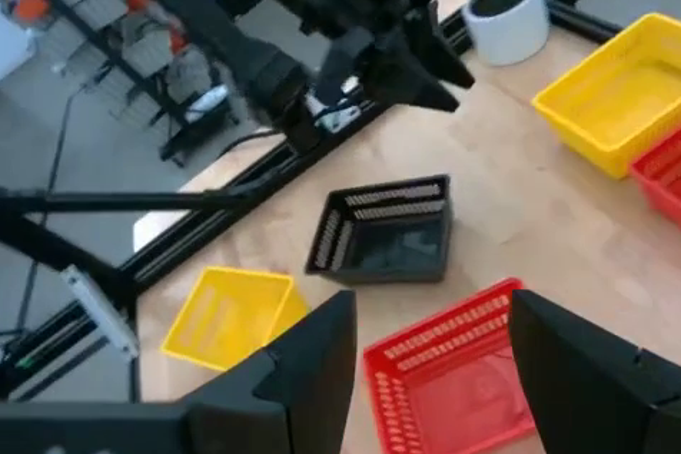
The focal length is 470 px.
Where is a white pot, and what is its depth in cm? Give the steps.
Pixel: (510, 26)
Opposite edges: (472, 40), (546, 3)
Size in pixels = sqrt((546 - 472)^2 + (40 - 3)^2) = 83 px
Real size: about 9.9 cm
Depth = focal length * real size / size in pixels = 470 * 9.9 / 83 = 56.1 cm
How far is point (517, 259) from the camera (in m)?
0.450
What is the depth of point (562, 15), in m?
0.593
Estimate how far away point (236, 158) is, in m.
0.785
